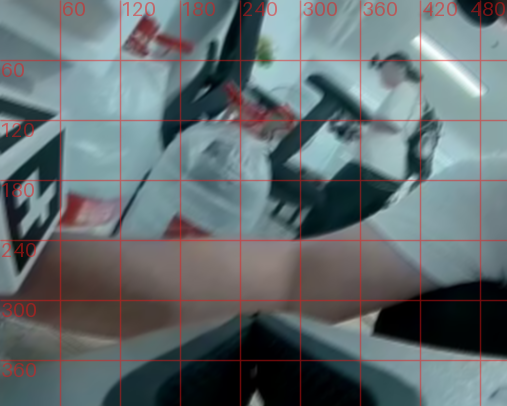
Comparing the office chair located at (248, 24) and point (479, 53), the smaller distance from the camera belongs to the office chair located at (248, 24).
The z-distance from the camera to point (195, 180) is 19.6 in.
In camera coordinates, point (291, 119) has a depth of 22.3 in.
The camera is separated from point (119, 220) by 22.0 in.
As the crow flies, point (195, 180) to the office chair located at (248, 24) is 21.3 in.
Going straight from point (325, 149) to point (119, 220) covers 161.6 in.
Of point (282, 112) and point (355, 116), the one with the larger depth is point (355, 116).
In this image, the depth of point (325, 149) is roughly 168.3 in.
